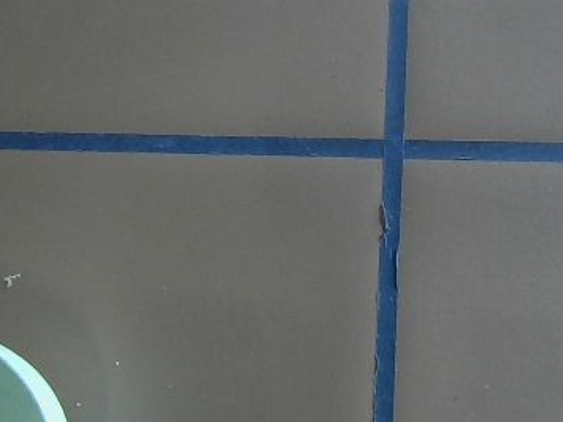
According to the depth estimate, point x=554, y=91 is thirty-six centimetres from the camera.
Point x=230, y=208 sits thirty-nine centimetres from the camera.
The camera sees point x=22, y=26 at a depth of forty-one centimetres.
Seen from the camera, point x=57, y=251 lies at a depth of forty centimetres.
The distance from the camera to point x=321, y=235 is thirty-eight centimetres.
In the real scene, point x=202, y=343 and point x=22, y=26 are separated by twenty centimetres, point to point.
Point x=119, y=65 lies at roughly forty centimetres from the camera.
